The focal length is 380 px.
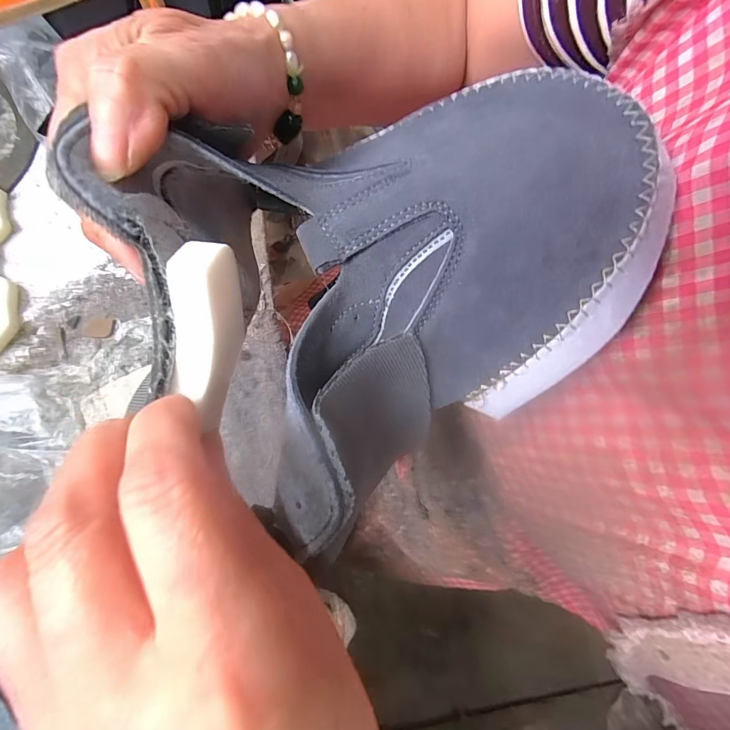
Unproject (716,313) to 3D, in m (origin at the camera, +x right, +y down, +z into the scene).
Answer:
(0.122, -0.019, 0.143)

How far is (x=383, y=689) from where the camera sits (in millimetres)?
875

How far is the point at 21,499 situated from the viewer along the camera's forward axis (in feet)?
0.894

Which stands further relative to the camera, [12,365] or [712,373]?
[12,365]

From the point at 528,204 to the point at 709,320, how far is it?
2.97 inches

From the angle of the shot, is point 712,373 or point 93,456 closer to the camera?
point 93,456

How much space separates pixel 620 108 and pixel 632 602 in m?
0.214

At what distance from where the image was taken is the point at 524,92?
0.161 meters

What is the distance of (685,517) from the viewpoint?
0.528ft

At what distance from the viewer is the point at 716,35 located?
0.155 m

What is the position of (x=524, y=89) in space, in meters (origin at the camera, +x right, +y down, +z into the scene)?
(0.067, -0.118, 0.162)

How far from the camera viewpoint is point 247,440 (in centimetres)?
31.8

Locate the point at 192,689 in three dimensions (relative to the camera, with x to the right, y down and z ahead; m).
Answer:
(-0.031, 0.056, 0.068)

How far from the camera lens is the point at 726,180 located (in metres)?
0.140

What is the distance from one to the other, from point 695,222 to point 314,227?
141mm

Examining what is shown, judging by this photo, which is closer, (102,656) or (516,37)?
(102,656)

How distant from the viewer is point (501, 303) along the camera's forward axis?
15.3cm

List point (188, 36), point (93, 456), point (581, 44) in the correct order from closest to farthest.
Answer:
point (93, 456), point (188, 36), point (581, 44)

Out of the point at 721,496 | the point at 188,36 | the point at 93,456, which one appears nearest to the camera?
the point at 93,456

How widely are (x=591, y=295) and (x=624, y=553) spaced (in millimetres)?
124

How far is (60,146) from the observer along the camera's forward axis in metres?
0.103

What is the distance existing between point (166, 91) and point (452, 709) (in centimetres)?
115.5

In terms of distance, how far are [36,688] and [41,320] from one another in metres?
0.348
